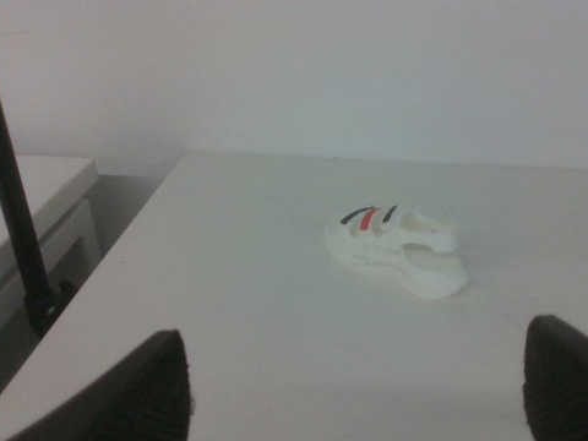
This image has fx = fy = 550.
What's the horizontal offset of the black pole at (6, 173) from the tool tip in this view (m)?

The lateral shift required before the jaws line up with the black pole at (6, 173) is 0.243 metres to the left.

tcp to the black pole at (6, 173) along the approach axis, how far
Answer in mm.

The forward offset of the black pole at (6, 173) from the gripper's fingertips along the gripper's pointing direction is 284 millimetres.

